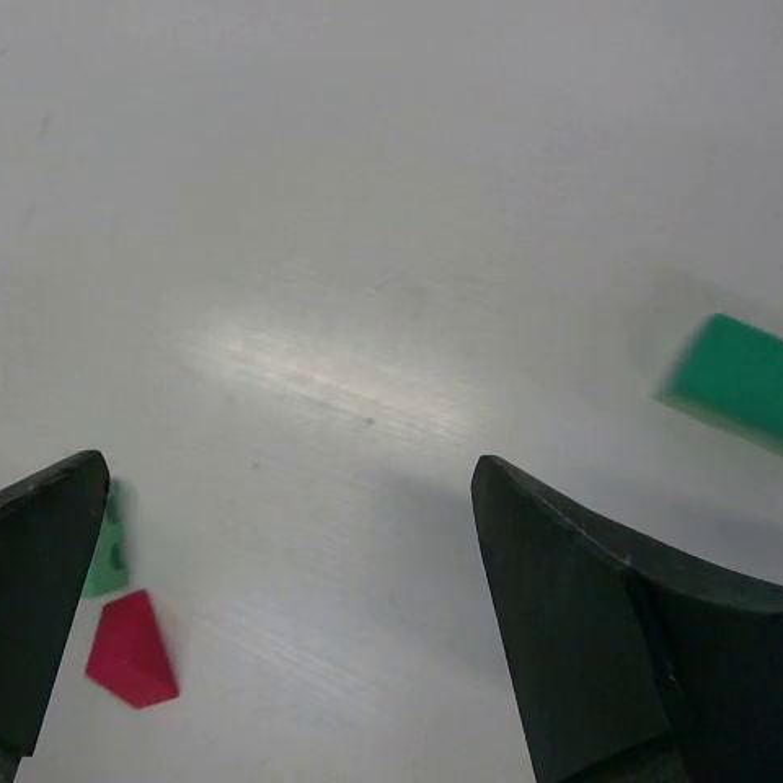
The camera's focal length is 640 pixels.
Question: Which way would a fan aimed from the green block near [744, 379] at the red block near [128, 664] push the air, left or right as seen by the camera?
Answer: left

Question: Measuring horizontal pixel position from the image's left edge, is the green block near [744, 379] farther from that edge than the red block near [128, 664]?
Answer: yes

